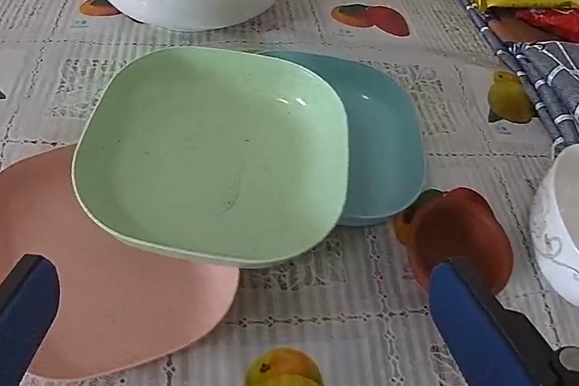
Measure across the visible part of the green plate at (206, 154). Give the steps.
True size ≈ 14.3 cm
Edge pixels: (83, 133), (347, 177)
Apparent size = √((347 - 83)² + (177 - 133)²) = 268 px
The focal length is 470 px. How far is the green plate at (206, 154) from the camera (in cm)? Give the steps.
Depth = focal length × true size / apparent size = 470 × 14.3 / 268 = 25.1 cm
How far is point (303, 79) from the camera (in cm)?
28.8
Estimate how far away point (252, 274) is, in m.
0.263
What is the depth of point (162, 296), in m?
0.239
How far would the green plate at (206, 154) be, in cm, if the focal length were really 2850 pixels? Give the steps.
Depth = focal length × true size / apparent size = 2850 × 14.3 / 268 = 152.1 cm
